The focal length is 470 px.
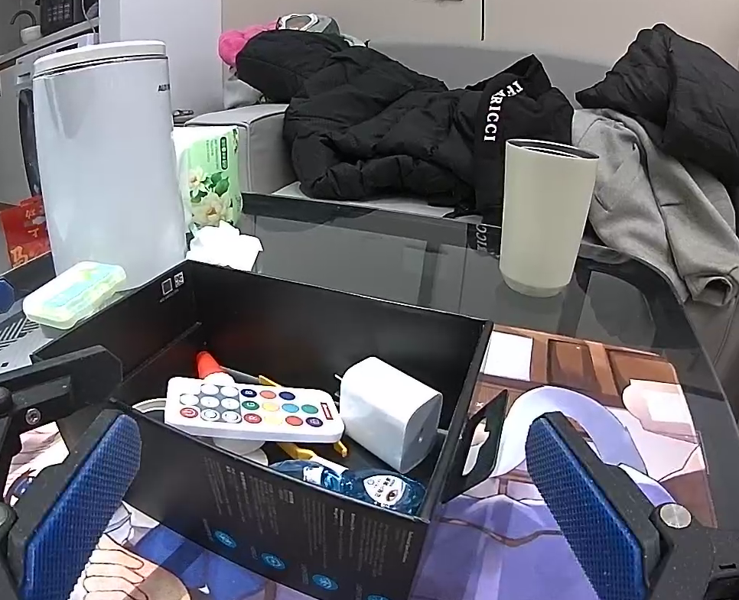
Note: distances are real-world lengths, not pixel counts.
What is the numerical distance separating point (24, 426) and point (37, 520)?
0.058 meters

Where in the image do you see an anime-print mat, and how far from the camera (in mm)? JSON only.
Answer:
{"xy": [542, 584], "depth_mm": 163}

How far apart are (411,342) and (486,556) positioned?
10.9cm

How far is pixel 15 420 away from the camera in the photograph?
97mm

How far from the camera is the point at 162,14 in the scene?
1303mm

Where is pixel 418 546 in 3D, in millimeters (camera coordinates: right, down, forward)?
(15, 69, 119)

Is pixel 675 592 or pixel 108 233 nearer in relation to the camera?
pixel 675 592

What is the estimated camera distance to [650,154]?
72.4cm

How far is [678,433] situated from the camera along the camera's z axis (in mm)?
241

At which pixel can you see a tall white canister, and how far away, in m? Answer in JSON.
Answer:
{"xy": [112, 155], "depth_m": 0.343}

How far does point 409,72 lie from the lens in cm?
119.3

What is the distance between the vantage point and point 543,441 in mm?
104

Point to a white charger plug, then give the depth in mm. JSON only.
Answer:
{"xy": [392, 422], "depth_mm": 202}

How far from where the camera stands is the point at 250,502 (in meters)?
0.140

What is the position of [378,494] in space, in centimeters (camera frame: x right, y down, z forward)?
(0.5, 8.2, 18.6)

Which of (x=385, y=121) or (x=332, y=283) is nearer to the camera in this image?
(x=332, y=283)

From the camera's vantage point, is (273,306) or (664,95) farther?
(664,95)

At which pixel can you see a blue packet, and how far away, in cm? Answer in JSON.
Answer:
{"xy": [373, 487], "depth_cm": 19.0}

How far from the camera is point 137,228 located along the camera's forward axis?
0.385 m

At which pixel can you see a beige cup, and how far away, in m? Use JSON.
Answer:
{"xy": [545, 215], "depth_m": 0.371}

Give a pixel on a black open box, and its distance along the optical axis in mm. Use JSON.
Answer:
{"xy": [312, 529], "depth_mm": 134}

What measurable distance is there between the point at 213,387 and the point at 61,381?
11.0cm

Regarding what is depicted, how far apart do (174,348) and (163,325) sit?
0.017 m
